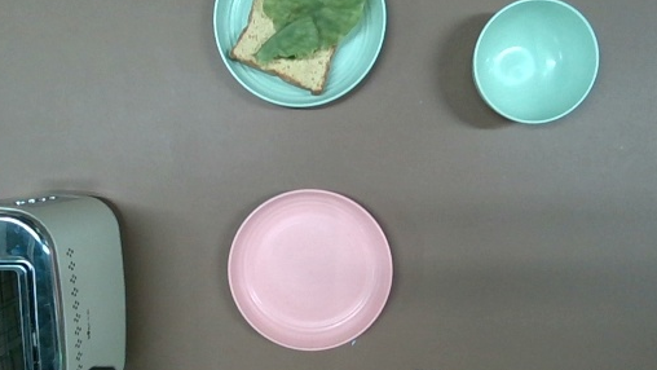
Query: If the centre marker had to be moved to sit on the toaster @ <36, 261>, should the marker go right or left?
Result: left
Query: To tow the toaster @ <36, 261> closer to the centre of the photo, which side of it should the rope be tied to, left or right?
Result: right
